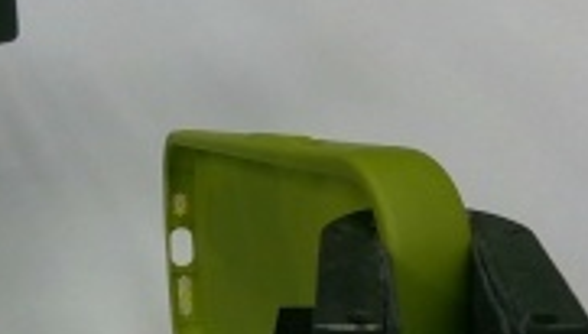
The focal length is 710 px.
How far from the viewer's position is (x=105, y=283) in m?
0.349

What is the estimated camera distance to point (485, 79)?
1.348 ft

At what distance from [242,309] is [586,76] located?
28.5 centimetres

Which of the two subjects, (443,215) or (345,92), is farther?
(345,92)

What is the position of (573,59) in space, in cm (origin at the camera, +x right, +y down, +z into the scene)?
(16.6, -6.4, 41.2)

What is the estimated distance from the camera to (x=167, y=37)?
0.478 metres

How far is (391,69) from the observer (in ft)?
1.405

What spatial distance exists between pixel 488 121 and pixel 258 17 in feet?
0.578

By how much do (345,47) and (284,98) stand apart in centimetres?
5.8

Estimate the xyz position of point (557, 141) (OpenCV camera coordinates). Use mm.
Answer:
(142, -14, 370)

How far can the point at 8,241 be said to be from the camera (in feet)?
1.233

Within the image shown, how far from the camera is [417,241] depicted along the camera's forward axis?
8.7cm

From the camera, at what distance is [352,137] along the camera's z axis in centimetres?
39.3

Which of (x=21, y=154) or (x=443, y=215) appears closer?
(x=443, y=215)

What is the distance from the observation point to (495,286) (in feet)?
0.256

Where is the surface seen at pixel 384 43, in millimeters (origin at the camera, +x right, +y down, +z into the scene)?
(58, -76, 445)

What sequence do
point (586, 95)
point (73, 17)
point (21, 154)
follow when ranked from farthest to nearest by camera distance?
point (73, 17), point (21, 154), point (586, 95)

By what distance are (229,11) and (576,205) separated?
0.875 ft

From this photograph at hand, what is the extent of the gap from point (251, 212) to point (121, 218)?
20.6 cm

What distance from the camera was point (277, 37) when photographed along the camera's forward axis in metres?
0.464

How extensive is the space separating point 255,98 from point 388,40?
0.093 m

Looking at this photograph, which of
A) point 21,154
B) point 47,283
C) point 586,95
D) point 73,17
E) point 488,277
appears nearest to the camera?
point 488,277

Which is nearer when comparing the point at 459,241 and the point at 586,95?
the point at 459,241
